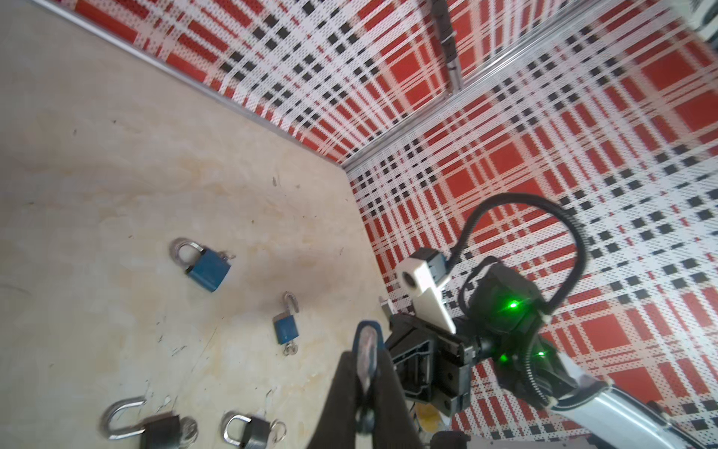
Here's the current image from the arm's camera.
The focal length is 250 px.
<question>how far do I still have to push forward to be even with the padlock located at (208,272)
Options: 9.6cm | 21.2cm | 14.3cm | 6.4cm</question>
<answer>21.2cm</answer>
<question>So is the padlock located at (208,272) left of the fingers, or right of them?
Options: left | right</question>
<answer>left</answer>
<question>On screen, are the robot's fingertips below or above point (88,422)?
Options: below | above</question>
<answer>above</answer>
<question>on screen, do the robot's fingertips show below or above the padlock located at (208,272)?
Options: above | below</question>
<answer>below</answer>
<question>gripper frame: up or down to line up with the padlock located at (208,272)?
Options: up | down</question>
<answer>down</answer>
